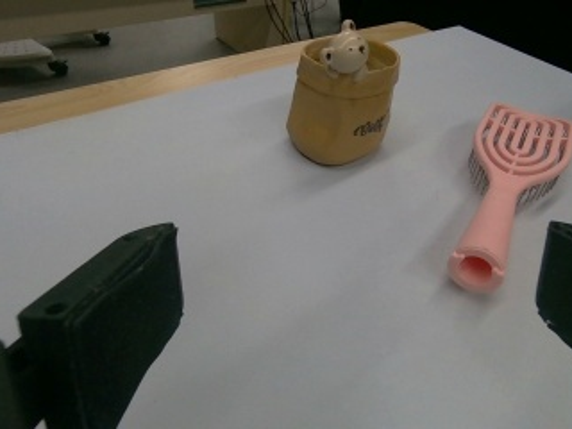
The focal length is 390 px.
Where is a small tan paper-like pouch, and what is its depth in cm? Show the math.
Pixel: (344, 100)
Endpoints: (327, 164), (356, 31)
Size in the image = sqrt((356 - 327)**2 + (164 - 31)**2) = 136 px
Actual size ~ 9.8 cm
Depth = focal length * actual size / size in the image = 390 * 9.8 / 136 = 28.1 cm
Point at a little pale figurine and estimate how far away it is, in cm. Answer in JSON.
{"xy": [345, 50], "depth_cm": 24.6}
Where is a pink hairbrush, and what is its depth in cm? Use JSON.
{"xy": [504, 183], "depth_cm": 28.0}
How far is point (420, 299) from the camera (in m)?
0.229
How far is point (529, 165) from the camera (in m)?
0.293
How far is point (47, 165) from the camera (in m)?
0.285
